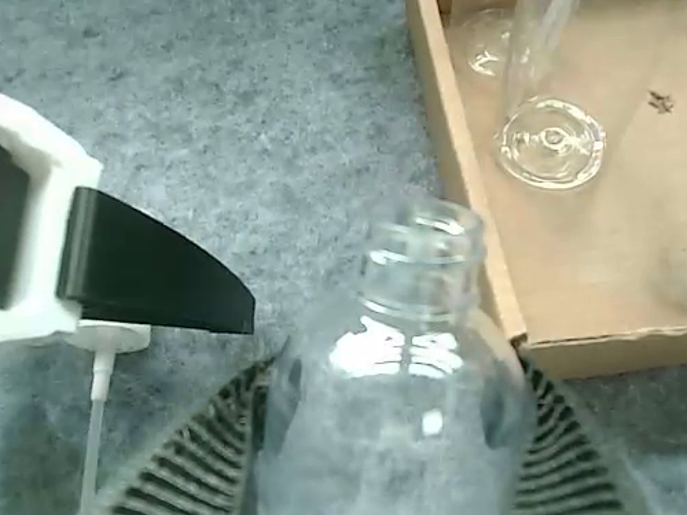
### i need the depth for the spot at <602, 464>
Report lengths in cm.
8.9 centimeters

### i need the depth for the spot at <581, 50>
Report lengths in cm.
22.7 centimeters

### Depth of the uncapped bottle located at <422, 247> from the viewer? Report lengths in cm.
10.8 centimeters

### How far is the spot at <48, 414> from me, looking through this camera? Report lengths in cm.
18.6 centimeters

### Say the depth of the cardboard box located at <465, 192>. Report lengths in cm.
16.1 centimeters

